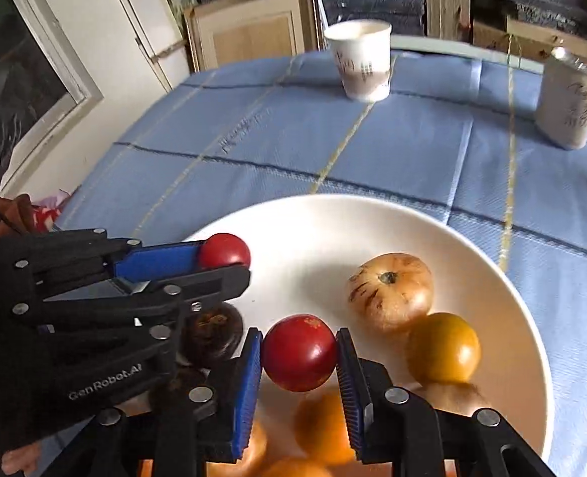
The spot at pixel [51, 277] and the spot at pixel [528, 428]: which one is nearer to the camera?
the spot at pixel [528, 428]
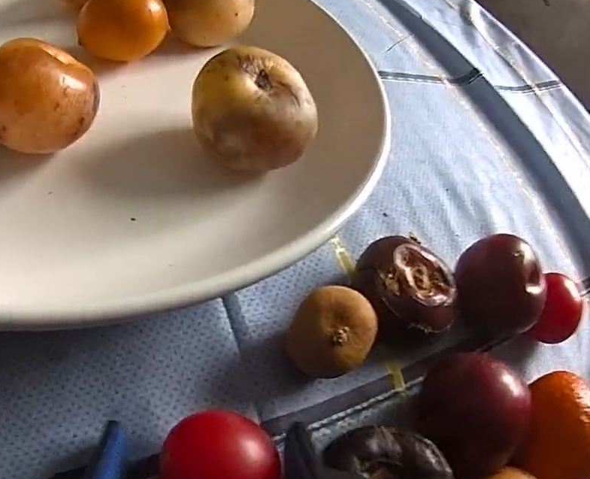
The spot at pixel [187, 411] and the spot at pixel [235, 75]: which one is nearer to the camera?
the spot at pixel [187, 411]
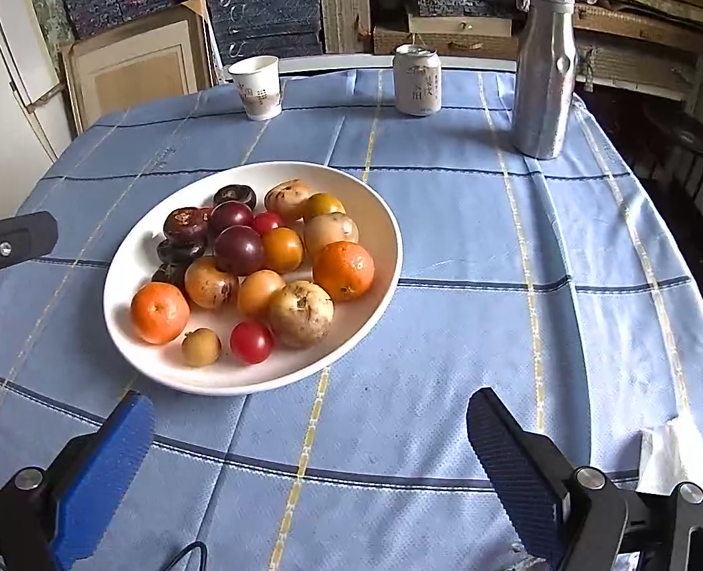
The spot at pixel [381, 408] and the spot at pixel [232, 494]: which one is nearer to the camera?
the spot at pixel [232, 494]
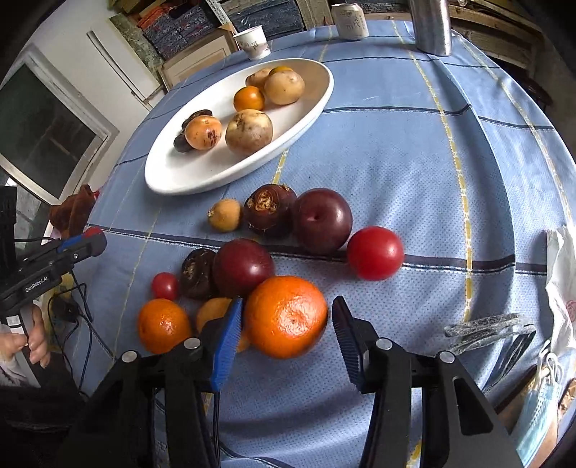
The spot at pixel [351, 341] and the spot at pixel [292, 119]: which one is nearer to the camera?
the spot at pixel [351, 341]
